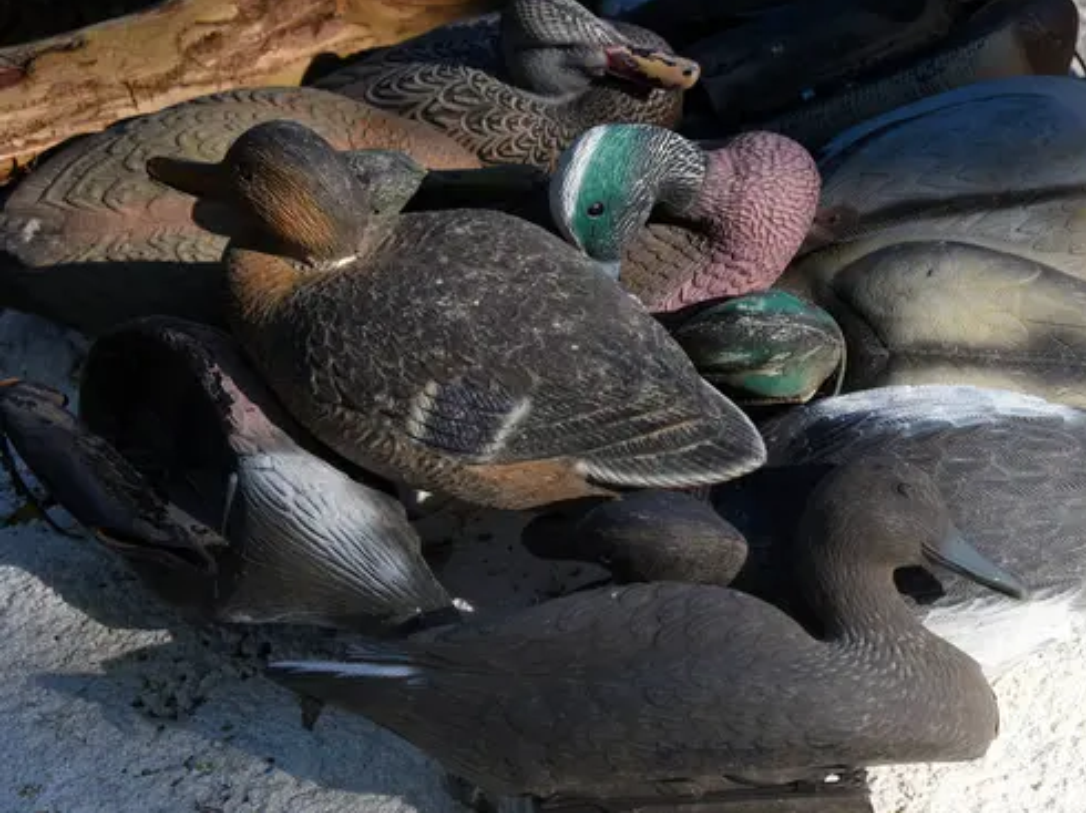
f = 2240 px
> Is pixel [366, 681] more than 500 millimetres from where the picture was taken? Answer yes or no.
Yes.
> Given the dark gray duck decoy at [697, 670] and pixel [1033, 100], return the one farther from the camera.
Pixel [1033, 100].
> How far is the duck decoy at [989, 486] from where the picture was taken?
1171 millimetres.
> what is distance of pixel [517, 344] to the camera
1138 millimetres.
